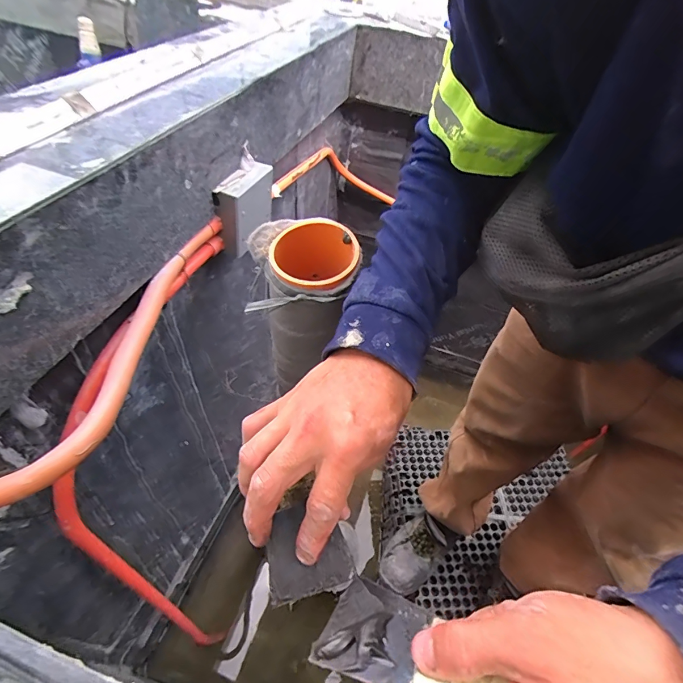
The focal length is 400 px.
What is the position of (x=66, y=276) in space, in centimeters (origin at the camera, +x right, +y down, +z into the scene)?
(-26.6, -6.3, 38.8)

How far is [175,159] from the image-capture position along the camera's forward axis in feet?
1.57

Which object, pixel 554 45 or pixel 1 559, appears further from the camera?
pixel 1 559

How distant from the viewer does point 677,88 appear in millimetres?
168

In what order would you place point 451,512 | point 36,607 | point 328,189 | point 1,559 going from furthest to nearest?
point 328,189 > point 451,512 > point 36,607 > point 1,559

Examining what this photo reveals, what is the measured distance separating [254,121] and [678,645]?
0.70 meters

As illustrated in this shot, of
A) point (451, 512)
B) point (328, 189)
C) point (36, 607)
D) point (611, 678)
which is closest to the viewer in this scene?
point (611, 678)

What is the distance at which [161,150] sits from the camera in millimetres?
450

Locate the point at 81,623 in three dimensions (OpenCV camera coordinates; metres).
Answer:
(-0.425, 0.461, 0.656)

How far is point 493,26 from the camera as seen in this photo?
0.23 m

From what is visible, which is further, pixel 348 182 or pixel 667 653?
pixel 348 182

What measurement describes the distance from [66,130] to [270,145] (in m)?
0.34

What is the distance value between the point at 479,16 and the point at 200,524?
1110mm

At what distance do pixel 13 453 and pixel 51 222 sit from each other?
25.2 centimetres

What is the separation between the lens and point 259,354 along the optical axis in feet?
3.46

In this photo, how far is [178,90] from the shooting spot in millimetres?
520

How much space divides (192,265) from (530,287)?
0.48 m

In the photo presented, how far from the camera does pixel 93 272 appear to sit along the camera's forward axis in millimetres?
418

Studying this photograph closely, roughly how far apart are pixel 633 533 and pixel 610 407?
17.0cm

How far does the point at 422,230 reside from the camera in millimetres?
315

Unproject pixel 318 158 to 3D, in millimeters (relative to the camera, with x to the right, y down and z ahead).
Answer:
(-52, -417, 913)

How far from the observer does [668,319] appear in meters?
0.24

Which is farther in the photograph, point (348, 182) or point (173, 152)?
point (348, 182)
